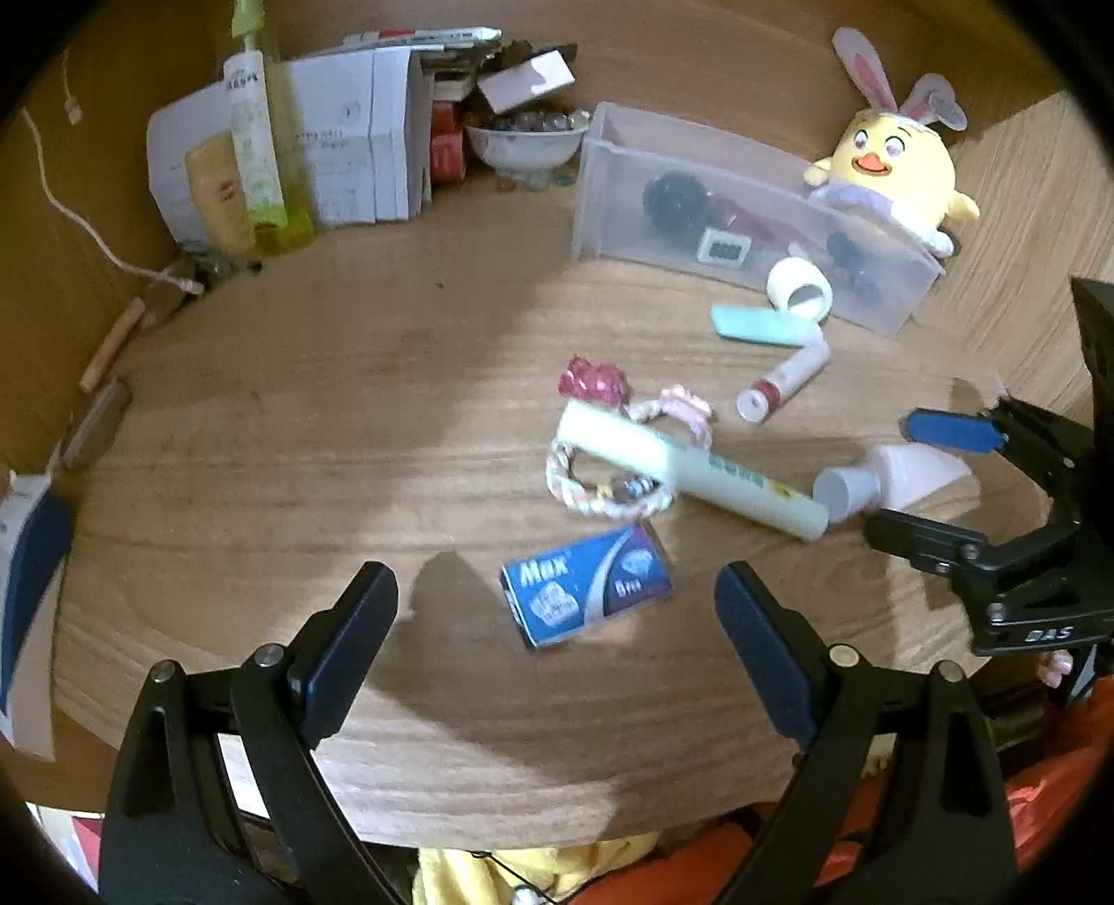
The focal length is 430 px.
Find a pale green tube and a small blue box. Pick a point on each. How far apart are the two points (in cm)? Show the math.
Pale green tube: pixel (690, 469), depth ≈ 13.8 cm
Small blue box: pixel (558, 592), depth ≈ 12.2 cm
Offset across the image ≈ 5.7 cm
Depth offset = 13.8 − 12.2 = 1.6 cm
Distance = √(offset across the image² + depth offset²) = √(5.7² + 1.6²) = 5.9 cm
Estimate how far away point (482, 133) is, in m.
0.264
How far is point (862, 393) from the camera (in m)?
0.202
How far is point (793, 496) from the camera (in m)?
0.138
